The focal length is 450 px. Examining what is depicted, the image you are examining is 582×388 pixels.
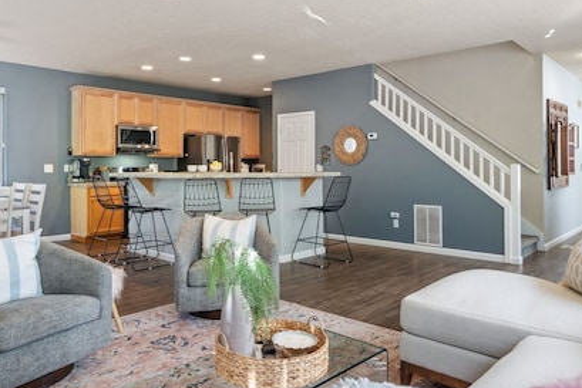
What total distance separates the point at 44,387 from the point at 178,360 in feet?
2.39

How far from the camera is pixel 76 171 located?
23.7ft

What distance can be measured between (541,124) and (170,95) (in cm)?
631

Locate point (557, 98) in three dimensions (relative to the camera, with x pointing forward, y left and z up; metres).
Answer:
(6.71, -3.89, 1.41)

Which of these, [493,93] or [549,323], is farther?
[493,93]

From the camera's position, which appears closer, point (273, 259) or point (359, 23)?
point (273, 259)

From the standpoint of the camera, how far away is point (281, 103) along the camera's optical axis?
8.10 metres

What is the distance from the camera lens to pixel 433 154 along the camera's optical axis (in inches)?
248

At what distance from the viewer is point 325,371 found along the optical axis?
1.86 metres

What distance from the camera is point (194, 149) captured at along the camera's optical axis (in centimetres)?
863

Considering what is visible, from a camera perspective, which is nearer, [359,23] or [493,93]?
[359,23]

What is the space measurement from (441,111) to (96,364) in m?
6.00

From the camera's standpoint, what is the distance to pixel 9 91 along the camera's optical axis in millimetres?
6401

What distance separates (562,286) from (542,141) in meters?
4.28

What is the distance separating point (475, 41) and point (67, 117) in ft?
20.2

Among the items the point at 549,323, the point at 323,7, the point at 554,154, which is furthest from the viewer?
the point at 554,154

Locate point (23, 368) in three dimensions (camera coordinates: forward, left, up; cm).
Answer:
(225, 132, -86)

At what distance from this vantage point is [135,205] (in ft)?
19.0

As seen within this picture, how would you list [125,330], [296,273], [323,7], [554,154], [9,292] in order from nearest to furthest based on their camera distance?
1. [9,292]
2. [125,330]
3. [323,7]
4. [296,273]
5. [554,154]

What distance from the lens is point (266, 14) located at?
14.5 feet

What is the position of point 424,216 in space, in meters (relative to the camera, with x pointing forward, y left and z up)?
(6.44, -1.86, -0.30)

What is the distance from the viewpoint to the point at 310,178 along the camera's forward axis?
5948 mm

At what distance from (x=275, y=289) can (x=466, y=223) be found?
15.2 feet
